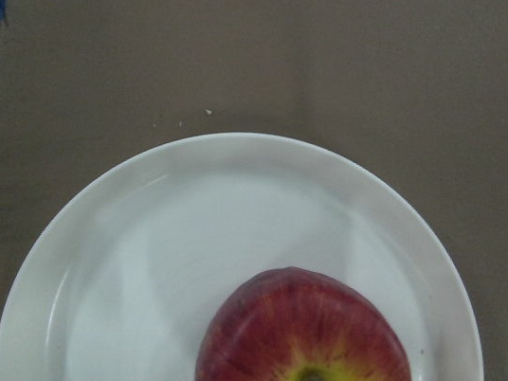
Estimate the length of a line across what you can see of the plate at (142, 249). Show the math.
Actual size ≈ 16.2 cm
Edges: (27, 257), (448, 257)
Size in pixels = 448 - 27 = 421 px
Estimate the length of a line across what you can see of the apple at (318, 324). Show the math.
Actual size ≈ 5.8 cm
Edges: (210, 324), (388, 324)
Size in pixels = 388 - 210 = 178 px
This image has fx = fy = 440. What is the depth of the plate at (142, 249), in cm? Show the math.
Distance = focal length * actual size / size in pixels = 440 * 16.2 / 421 = 16.9 cm
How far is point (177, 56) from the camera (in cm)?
19.3
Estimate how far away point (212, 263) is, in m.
0.182
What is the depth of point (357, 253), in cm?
17.9
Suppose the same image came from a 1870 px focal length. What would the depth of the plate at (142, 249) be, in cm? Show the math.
Distance = focal length * actual size / size in pixels = 1870 * 16.2 / 421 = 72.0 cm
